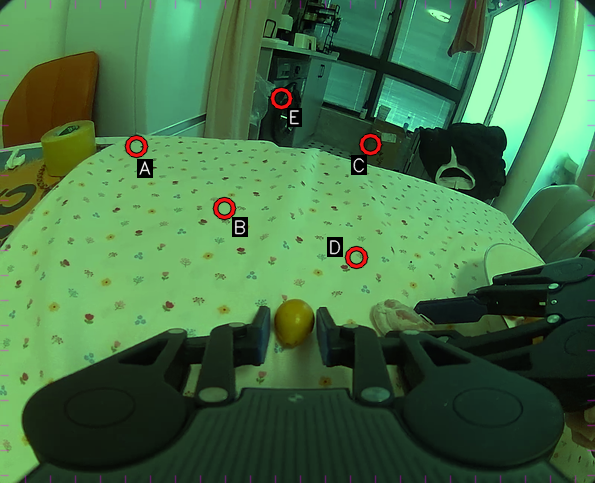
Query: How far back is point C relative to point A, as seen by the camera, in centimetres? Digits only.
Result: 191.1
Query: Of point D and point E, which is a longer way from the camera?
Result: point E
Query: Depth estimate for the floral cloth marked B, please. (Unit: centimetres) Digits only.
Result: 24.8
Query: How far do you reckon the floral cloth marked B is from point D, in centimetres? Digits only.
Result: 12.8
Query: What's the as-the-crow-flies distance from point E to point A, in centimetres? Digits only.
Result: 140.9
